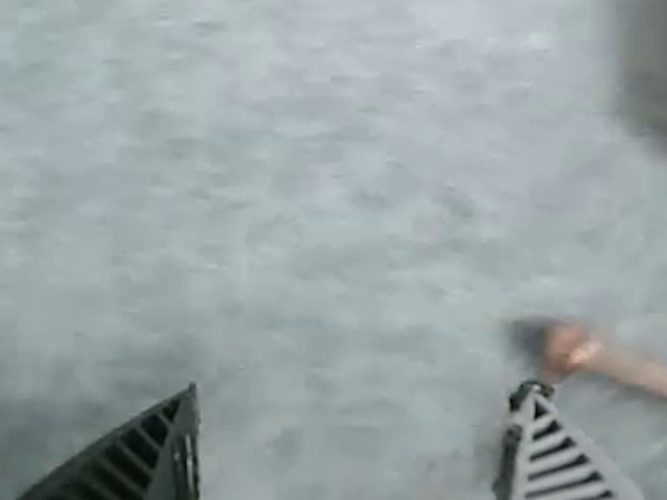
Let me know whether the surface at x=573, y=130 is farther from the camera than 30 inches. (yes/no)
No.
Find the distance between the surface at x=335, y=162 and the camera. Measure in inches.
11.4 inches or so.
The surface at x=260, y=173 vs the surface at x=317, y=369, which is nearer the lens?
I'd say the surface at x=317, y=369.
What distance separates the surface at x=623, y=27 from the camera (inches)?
13.7 inches.
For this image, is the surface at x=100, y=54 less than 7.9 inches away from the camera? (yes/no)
No.
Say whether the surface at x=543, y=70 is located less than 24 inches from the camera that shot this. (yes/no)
Yes.
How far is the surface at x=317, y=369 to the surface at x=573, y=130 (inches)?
roughly 5.5 inches
